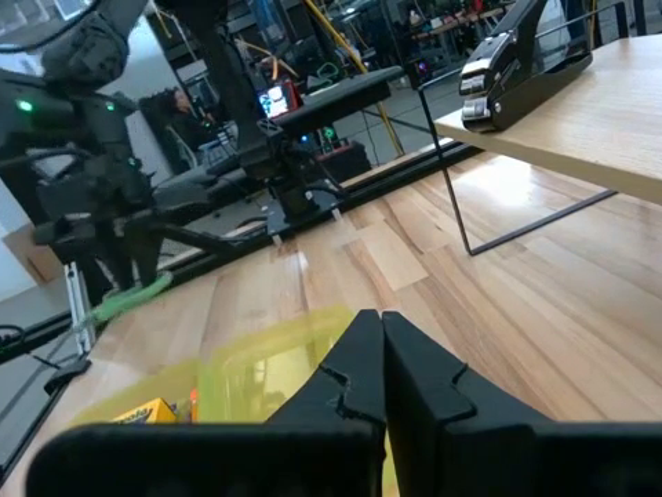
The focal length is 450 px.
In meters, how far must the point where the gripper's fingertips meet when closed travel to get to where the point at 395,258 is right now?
0.442

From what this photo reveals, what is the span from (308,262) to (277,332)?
0.182 meters

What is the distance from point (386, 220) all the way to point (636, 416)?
442 millimetres

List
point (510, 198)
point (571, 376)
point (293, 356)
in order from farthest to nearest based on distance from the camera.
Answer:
point (510, 198)
point (293, 356)
point (571, 376)

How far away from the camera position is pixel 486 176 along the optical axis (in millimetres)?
666

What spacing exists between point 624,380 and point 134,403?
1.365 ft

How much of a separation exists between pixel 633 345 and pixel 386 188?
51.2cm

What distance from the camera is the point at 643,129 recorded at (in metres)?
0.219

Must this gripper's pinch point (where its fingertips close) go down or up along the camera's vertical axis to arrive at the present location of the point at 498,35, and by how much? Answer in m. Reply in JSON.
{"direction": "up", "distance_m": 0.171}

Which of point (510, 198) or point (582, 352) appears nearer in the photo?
point (582, 352)

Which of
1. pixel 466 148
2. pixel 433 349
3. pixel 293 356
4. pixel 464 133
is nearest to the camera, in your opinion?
pixel 433 349

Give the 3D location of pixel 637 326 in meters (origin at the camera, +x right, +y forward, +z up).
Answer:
(0.221, 0.313, -0.056)

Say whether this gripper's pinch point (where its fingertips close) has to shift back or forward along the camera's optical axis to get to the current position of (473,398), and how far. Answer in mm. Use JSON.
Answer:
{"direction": "back", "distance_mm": 45}

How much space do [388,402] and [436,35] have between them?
18.274ft

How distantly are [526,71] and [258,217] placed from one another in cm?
62.4

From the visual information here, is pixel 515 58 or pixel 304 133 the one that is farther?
pixel 304 133

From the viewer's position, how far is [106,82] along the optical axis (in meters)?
0.472

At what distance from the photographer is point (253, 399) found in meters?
0.404

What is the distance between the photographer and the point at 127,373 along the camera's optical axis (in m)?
0.556

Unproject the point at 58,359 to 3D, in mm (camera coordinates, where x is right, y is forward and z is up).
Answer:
(-411, 680, -168)

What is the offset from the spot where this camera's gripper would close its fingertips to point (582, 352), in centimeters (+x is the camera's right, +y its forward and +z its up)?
(16.6, 20.3, -5.5)

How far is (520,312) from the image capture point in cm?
37.4

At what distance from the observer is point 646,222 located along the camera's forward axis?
41.4 cm

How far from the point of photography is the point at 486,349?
35.1cm

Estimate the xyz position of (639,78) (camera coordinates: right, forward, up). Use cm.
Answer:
(20.7, 29.3, 11.5)

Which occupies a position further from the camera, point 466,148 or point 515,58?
point 466,148

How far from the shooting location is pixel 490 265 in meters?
0.451
